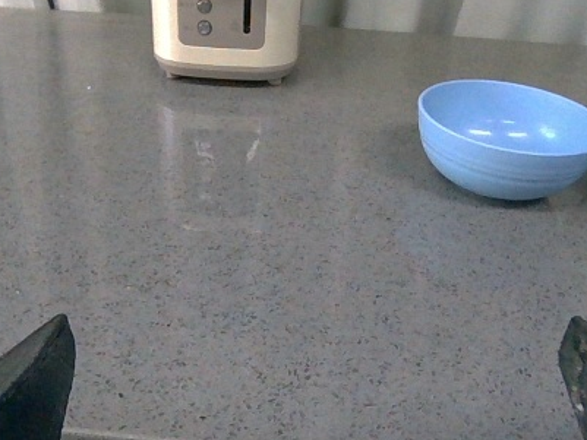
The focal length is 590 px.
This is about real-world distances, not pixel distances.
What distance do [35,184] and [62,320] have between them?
354 millimetres

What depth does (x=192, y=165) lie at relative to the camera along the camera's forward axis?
1.487 ft

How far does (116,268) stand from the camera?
1.117 ft

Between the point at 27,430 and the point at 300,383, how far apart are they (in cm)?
20.8

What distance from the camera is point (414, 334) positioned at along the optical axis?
1.027 feet

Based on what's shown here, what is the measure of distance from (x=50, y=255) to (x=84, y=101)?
25.4 centimetres

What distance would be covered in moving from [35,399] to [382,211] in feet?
1.144

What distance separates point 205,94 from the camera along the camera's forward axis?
58.4 centimetres

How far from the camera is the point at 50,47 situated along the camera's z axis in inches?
27.05

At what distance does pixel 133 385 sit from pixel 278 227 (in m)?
0.154

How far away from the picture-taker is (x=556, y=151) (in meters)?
0.459

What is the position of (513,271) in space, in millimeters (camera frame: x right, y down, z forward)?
(134, 31, 366)

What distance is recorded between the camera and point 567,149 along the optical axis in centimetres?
45.0

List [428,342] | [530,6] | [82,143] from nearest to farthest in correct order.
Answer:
[428,342]
[82,143]
[530,6]

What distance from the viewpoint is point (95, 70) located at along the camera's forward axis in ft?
2.057

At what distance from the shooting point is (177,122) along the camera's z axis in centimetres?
52.2

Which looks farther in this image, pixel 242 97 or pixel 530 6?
pixel 530 6

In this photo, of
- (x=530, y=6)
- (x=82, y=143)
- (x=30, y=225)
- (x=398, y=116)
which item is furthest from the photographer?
(x=530, y=6)

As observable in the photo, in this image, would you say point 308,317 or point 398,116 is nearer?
point 308,317

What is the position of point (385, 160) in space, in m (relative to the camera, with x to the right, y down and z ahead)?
(0.074, -0.049, 0.482)

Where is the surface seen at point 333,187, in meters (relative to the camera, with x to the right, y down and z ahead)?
(0.029, -0.024, 0.437)

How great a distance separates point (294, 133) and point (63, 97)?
23.5cm

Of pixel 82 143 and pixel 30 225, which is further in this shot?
pixel 82 143
